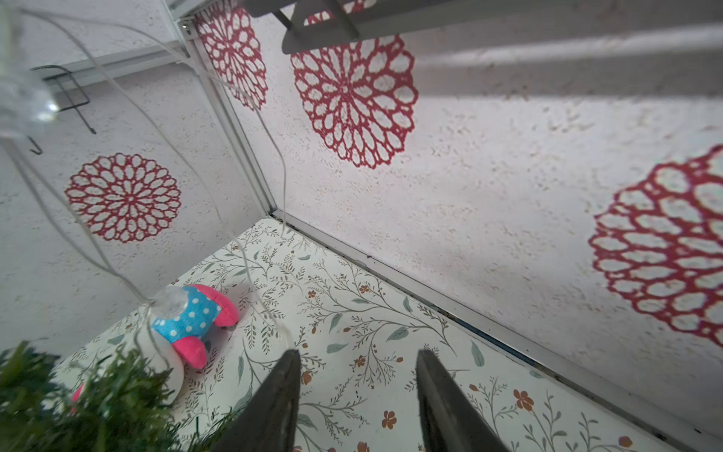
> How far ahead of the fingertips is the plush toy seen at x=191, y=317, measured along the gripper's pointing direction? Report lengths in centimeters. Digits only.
21.6
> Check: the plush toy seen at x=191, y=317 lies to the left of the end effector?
yes
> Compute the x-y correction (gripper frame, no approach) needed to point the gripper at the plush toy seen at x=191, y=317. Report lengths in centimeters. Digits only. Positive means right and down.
[-25.5, 20.4]
